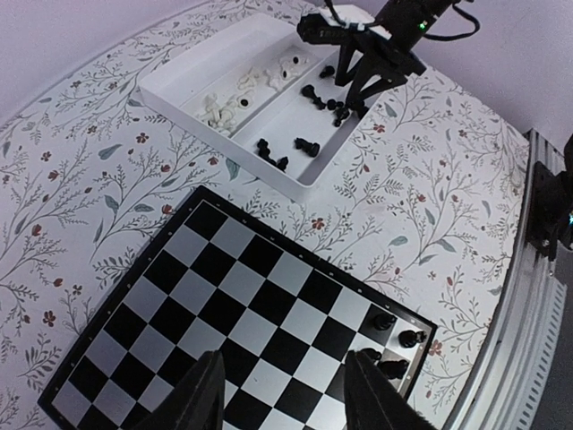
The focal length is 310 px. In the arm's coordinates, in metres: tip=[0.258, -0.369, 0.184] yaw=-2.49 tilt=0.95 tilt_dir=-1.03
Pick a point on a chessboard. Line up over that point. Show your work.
Chessboard: at (221, 282)
Going straight down, the gripper lands at: (257, 364)
Offset right in the image ≈ -0.033 m
Offset up in the image ≈ 0.070 m
Image right, in the arm's axes = (cos(yaw), sin(yaw)) = (cos(-2.49), sin(-2.49)) = (-0.795, -0.606)
Image up, in the arm's axes = (-sin(yaw), cos(yaw)) = (0.606, -0.795)
Move = offset right × image right + offset up × image up = -0.033 × (-0.795, -0.606) + 0.070 × (0.606, -0.795) = (0.069, -0.036) m
New position = tip + move = (0.258, -0.369) + (0.069, -0.036) = (0.327, -0.405) m
Length of the move = √(0.069² + (-0.036)²) = 0.078 m
Lined up already (within 0.02 m)? 0.078 ≥ 0.02, so no
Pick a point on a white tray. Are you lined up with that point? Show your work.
White tray: at (281, 116)
Going straight down, the gripper lands at: (257, 364)
Offset right in the image ≈ 0.021 m
Offset up in the image ≈ 0.291 m
Image right, in the arm's axes = (cos(yaw), sin(yaw)) = (cos(-2.49), sin(-2.49)) = (-0.795, -0.606)
Image up, in the arm's axes = (-sin(yaw), cos(yaw)) = (0.606, -0.795)
Move = offset right × image right + offset up × image up = 0.021 × (-0.795, -0.606) + 0.291 × (0.606, -0.795) = (0.160, -0.244) m
New position = tip + move = (0.258, -0.369) + (0.160, -0.244) = (0.418, -0.613) m
Length of the move = √(0.160² + (-0.244)²) = 0.292 m
Lined up (within 0.02 m)? 0.292 ≥ 0.02, so no
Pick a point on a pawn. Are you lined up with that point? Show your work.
Pawn: at (408, 338)
Going straight down, the gripper lands at: (257, 364)
Offset right in the image ≈ 0.138 m
Offset up in the image ≈ 0.017 m
Image right, in the arm's axes = (cos(yaw), sin(yaw)) = (cos(-2.49), sin(-2.49)) = (-0.795, -0.606)
Image up, in the arm's axes = (-sin(yaw), cos(yaw)) = (0.606, -0.795)
Move = offset right × image right + offset up × image up = 0.138 × (-0.795, -0.606) + 0.017 × (0.606, -0.795) = (-0.099, -0.097) m
New position = tip + move = (0.258, -0.369) + (-0.099, -0.097) = (0.159, -0.466) m
Length of the move = √((-0.099)² + (-0.097)²) = 0.139 m
Lined up (within 0.02 m)? 0.139 ≥ 0.02, so no
